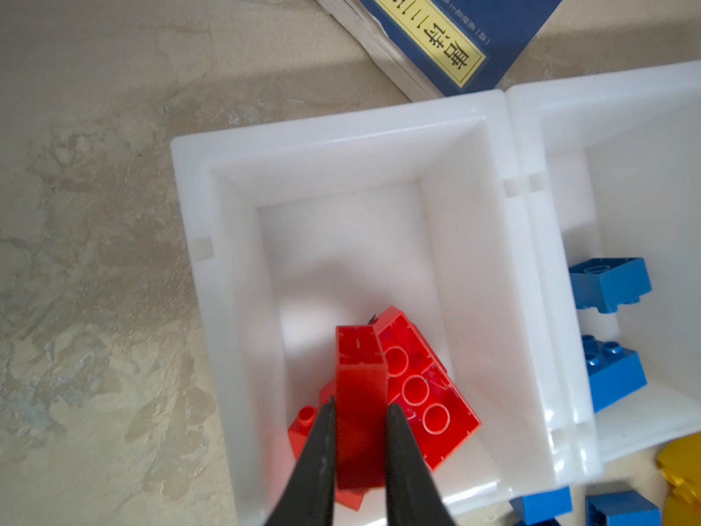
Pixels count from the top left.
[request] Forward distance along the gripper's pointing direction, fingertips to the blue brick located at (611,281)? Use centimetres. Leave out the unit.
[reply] 7.8
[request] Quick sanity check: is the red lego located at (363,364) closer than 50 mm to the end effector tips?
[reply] Yes
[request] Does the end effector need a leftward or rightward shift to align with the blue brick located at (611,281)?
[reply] right
